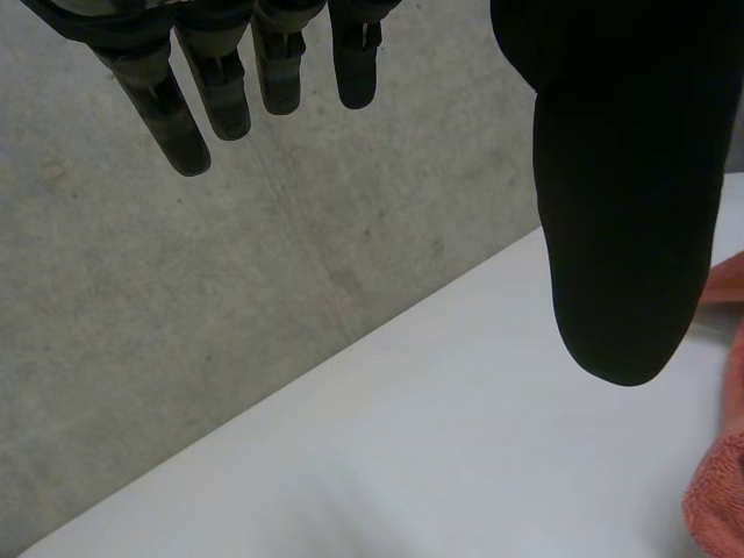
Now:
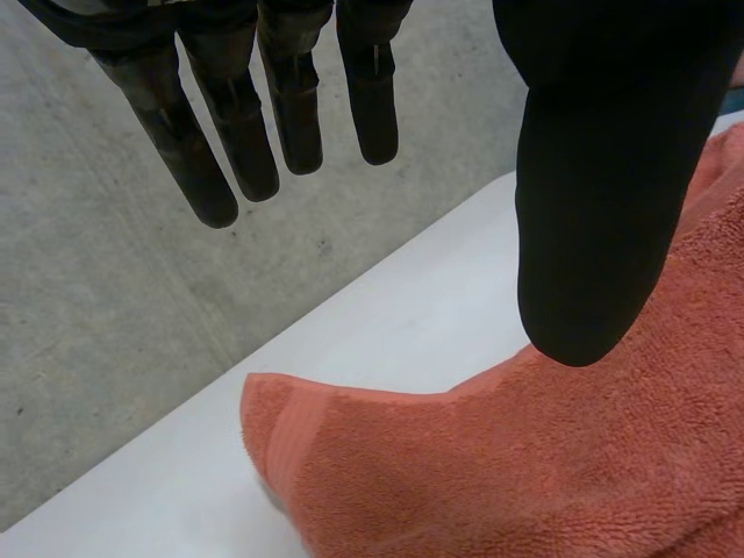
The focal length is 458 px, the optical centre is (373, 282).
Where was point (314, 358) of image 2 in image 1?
[431, 348]
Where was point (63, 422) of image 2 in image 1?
[234, 370]
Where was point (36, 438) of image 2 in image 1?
[217, 380]
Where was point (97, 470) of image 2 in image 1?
[255, 409]
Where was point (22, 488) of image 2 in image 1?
[207, 414]
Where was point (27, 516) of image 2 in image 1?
[209, 434]
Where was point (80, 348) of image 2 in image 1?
[249, 316]
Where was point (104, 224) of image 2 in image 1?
[272, 221]
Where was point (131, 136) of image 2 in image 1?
[298, 149]
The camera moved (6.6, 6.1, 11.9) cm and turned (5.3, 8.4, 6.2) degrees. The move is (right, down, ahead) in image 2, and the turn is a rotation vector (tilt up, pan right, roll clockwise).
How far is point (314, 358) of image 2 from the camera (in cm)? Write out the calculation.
Match in image 1: (431, 348)
Lens distortion: small
With the camera's turn undone = (431, 348) rotated by (-5.3, -8.4, -6.2) degrees = (373, 388)
Disparity in x = 373 - 314 = 59 px
Pixels from centre = 373 - 373 = 0 px
Depth = (focal length × move right - pixels from centre × move ahead) / disparity = (458 × 6.6 - 0 × 11.9) / 59 = (3022.8 - 0) / 59 = 3022.8 / 59 = 51.2 cm
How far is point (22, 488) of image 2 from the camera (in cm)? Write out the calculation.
Match in image 1: (207, 414)
Lens distortion: small
With the camera's turn undone = (207, 414) rotated by (-5.3, -8.4, -6.2) degrees = (138, 495)
Disparity in x = 138 - 22 = 116 px
Pixels from centre = 138 - 373 = -235 px
Depth = (focal length × move right - pixels from centre × move ahead) / disparity = (458 × 6.6 - (-235) × 11.9) / 116 = (3022.8 - (-2796.5)) / 116 = 5819.3 / 116 = 50.2 cm
